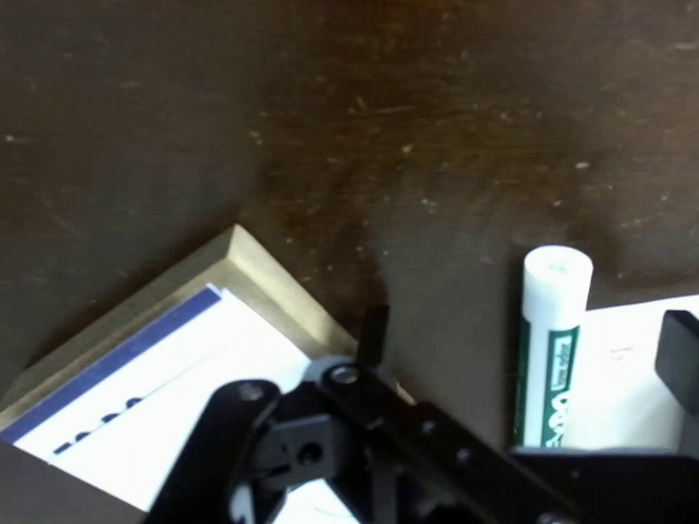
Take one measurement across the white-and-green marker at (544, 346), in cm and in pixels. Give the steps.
Physical span ~ 1.7 cm
Opposite edges: (519, 345), (575, 348)
Span in the image = sqrt((575 - 519)**2 + (348 - 345)**2) = 56 px
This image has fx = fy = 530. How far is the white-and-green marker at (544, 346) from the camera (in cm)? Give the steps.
Depth = focal length * physical span / span in the image = 530 * 1.7 / 56 = 16.1 cm
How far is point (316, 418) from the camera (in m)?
0.112
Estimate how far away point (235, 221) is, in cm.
14.0
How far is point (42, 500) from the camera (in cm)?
17.9
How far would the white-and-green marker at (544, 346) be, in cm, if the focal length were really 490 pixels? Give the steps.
Depth = focal length * physical span / span in the image = 490 * 1.7 / 56 = 14.9 cm
